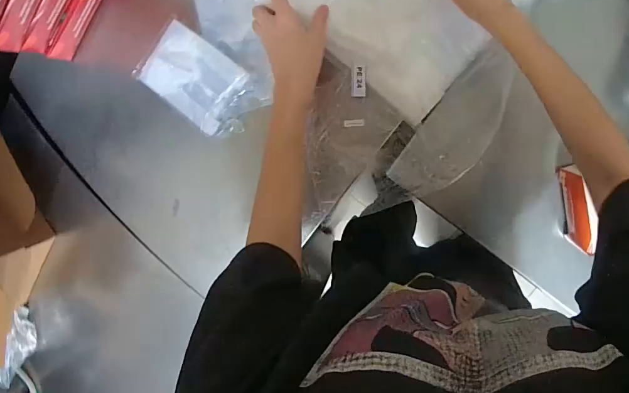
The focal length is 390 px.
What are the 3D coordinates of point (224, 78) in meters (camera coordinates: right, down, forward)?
(-0.123, -0.154, 0.491)

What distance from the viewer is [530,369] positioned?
0.643 ft

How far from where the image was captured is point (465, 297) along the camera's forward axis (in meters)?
0.338

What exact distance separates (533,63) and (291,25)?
26.1cm

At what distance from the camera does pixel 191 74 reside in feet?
1.615

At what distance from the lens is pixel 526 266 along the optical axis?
48.5 centimetres

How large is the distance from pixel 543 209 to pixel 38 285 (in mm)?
958

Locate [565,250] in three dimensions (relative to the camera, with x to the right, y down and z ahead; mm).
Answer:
(343, 82, 452)

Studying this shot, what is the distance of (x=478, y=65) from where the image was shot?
428 millimetres

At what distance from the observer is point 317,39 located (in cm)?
41.2

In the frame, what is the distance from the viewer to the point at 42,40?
0.463 metres

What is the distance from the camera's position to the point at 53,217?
61.4 centimetres

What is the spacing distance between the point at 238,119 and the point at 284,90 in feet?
0.419

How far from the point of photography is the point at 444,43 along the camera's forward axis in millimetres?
435

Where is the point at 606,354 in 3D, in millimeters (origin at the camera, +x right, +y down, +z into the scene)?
(182, 107, 182)
